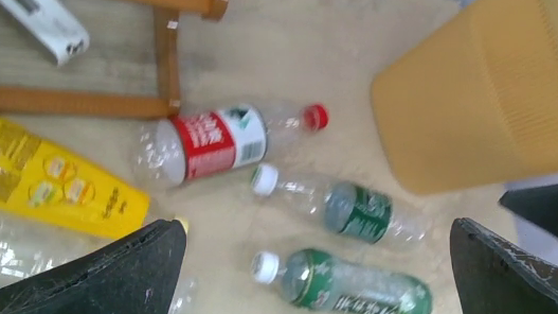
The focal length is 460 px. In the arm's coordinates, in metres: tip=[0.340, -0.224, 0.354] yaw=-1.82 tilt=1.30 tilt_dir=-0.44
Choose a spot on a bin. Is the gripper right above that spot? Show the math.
Bin: at (519, 86)
Going straight down, the gripper lands at: (109, 299)
Error right in the image ~ 0.302 m
Error up in the image ~ 0.206 m
Image right, in the arm's axes = (cos(yaw), sin(yaw)) = (cos(-1.82), sin(-1.82)) = (-0.247, -0.969)
Image up, in the arm's axes = (-sin(yaw), cos(yaw)) = (0.969, -0.247)
Move = error right * image right + error up * image up = 0.302 * (-0.247, -0.969) + 0.206 * (0.969, -0.247) = (0.125, -0.344) m
New position = tip + move = (0.340, -0.224) + (0.125, -0.344) = (0.465, -0.568) m
Length of the move = sqrt(0.125**2 + (-0.344)**2) = 0.366 m
Lined up (within 0.02 m)? 0.366 >= 0.02, so no
